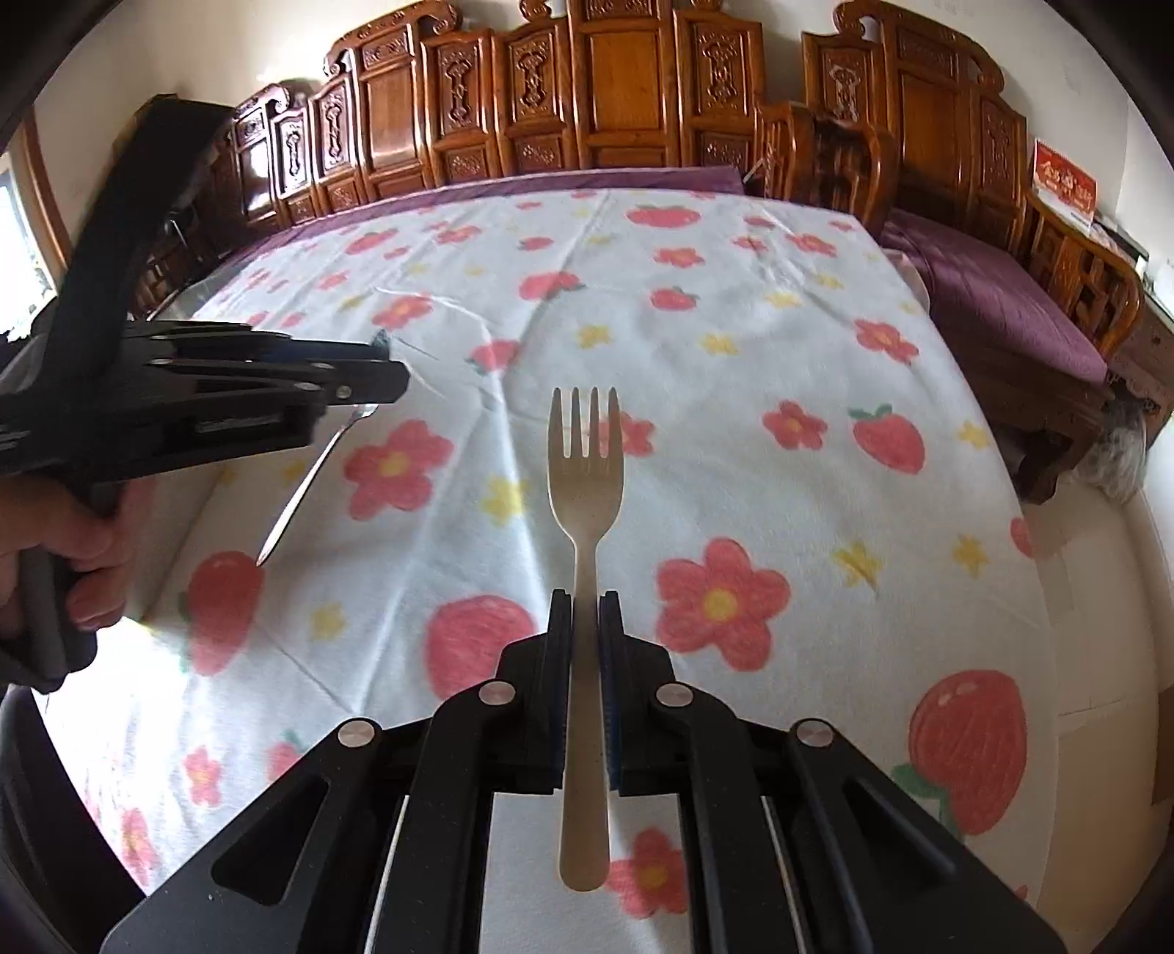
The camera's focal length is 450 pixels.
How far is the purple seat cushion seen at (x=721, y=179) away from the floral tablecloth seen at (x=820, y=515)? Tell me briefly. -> Best guess: 37.8 inches.
